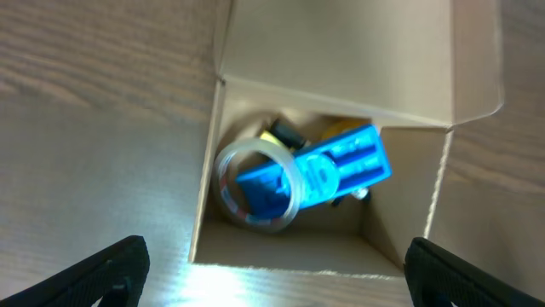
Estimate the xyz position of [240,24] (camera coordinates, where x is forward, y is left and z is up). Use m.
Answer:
(0.191, 0.024, 0.090)

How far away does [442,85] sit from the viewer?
0.225 m

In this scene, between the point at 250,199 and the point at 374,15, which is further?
the point at 250,199

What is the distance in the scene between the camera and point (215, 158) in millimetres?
288

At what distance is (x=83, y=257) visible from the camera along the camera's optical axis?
0.279 m

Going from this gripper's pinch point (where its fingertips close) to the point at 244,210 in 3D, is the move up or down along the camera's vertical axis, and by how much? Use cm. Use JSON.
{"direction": "down", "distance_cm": 2.5}

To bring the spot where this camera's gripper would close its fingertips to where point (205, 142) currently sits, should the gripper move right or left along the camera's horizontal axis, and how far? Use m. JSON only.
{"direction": "left", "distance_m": 0.071}

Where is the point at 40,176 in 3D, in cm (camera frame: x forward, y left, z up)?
(26.2, 22.4, -2.1)

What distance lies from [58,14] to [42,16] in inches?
0.53

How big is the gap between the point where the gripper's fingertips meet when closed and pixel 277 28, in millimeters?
161

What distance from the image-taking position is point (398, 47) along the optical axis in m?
0.220

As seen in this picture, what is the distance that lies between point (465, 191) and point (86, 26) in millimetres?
468

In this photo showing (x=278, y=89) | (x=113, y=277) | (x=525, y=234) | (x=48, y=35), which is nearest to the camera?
(x=113, y=277)

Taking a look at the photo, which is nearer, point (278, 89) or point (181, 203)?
point (278, 89)

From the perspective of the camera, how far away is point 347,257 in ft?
0.832

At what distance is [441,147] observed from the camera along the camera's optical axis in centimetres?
22.7

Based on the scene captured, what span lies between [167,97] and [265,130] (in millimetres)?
103

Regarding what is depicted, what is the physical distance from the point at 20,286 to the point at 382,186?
0.381 m

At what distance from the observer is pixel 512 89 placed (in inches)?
13.86

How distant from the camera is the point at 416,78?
0.726 feet

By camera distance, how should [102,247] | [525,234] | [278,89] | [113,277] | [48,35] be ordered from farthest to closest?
1. [525,234]
2. [102,247]
3. [48,35]
4. [278,89]
5. [113,277]

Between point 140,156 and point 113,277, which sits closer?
point 113,277

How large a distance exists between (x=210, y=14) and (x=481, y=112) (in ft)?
0.828

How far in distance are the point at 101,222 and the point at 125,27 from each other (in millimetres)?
192

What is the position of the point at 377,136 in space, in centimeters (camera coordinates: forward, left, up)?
(24.7, -9.2, 1.6)

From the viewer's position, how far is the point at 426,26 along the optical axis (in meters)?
0.228

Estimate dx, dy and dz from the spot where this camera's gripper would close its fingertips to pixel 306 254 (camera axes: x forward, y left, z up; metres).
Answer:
(0.150, -0.030, -0.055)
